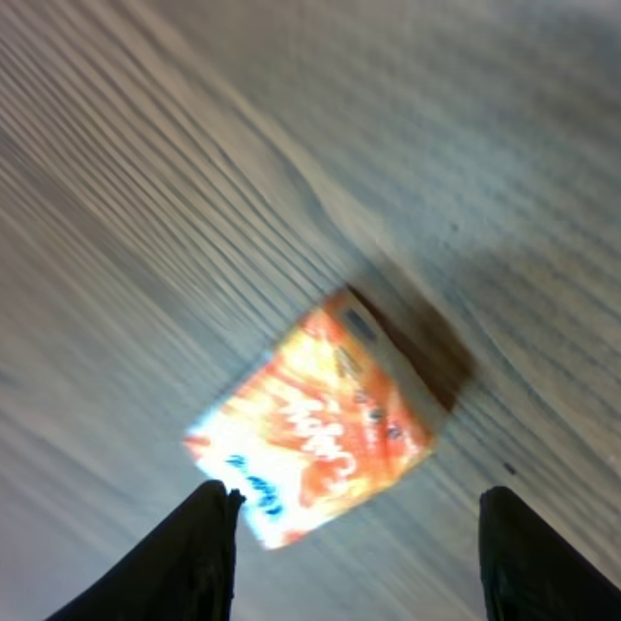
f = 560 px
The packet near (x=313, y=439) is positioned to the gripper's left.
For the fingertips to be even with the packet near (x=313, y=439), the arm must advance 7 cm.
